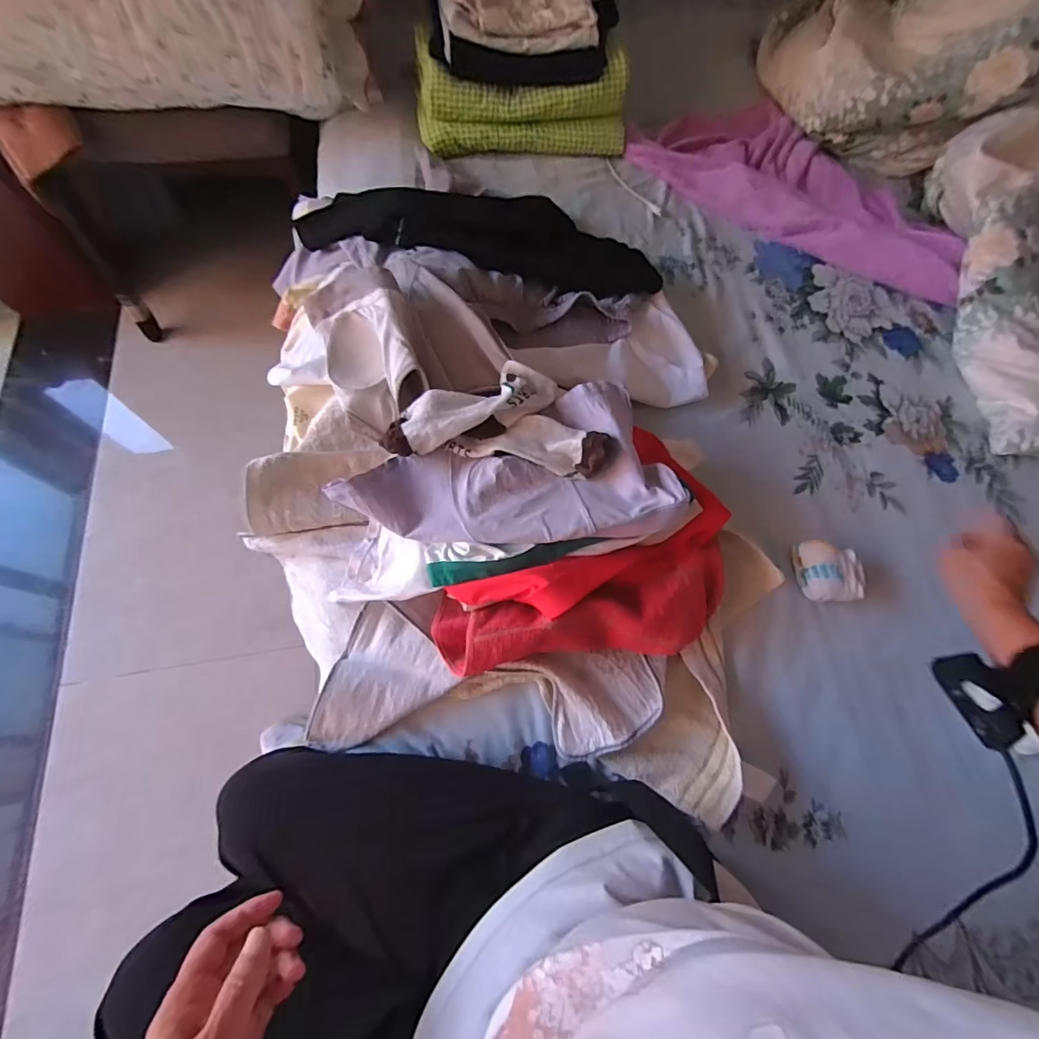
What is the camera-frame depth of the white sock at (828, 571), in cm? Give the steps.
Opposite edges: (794, 571), (864, 571)
True size parallel to the image plane ≈ 8.5 cm
Size in the image = 864 - 794 = 70 px
Focal length ≈ 470 px
Distance from the camera = focal length · true size / size in the image = 470 · 8.5 / 70 = 57.1 cm
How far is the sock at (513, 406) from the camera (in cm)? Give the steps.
Opposite edges: (381, 437), (555, 399)
True size parallel to the image plane ≈ 19.3 cm
Size in the image = √((555 - 381)² + (437 - 399)²) = 178 px
Distance from the camera = focal length · true size / size in the image = 470 · 19.3 / 178 = 51.0 cm
